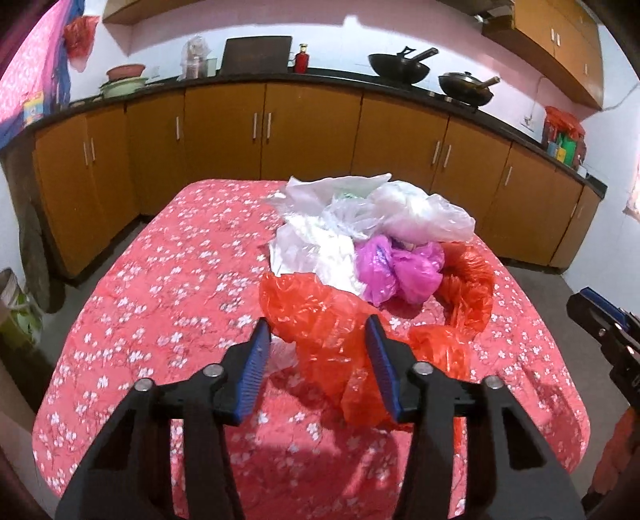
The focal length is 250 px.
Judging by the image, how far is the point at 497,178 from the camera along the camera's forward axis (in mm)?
917

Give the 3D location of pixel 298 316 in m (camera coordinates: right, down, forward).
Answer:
(-0.011, 0.028, 0.121)

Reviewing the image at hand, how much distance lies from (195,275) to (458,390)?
238mm

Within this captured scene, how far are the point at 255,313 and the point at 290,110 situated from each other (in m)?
0.883

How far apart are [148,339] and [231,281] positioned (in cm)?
9.9

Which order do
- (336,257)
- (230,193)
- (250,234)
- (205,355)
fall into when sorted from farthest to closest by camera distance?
(230,193), (250,234), (336,257), (205,355)

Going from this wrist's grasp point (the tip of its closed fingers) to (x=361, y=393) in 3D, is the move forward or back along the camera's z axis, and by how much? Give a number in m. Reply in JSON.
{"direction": "back", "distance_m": 0.026}

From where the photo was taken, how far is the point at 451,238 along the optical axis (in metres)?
0.206

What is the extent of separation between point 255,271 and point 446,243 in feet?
0.633

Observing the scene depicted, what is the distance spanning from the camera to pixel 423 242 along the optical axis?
0.211m

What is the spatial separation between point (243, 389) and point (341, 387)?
0.059 m

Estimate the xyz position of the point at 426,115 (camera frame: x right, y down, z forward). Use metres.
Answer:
(0.428, -0.582, 0.799)

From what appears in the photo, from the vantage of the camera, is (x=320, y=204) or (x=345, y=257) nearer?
(x=345, y=257)

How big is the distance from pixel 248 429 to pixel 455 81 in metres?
1.434

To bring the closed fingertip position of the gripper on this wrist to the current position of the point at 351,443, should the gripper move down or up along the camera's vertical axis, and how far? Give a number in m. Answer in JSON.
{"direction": "down", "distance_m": 0.079}

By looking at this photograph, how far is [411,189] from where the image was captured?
273 mm

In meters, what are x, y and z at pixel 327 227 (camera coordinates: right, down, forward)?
(0.007, -0.030, 0.223)

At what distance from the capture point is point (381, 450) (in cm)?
11.8

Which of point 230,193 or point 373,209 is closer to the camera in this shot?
point 373,209

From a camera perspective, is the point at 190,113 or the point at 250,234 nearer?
the point at 250,234

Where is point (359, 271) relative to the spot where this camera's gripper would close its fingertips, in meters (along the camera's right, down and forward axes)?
(0.033, -0.025, 0.071)

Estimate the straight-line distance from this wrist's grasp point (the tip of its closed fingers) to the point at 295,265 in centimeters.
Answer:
8.6

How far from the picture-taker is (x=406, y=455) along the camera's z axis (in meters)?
0.113

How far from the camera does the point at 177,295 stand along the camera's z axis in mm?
202

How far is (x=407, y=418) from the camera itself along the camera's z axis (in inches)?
2.40

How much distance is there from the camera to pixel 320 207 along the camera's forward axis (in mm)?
234

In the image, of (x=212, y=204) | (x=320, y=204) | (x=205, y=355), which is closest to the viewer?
(x=205, y=355)
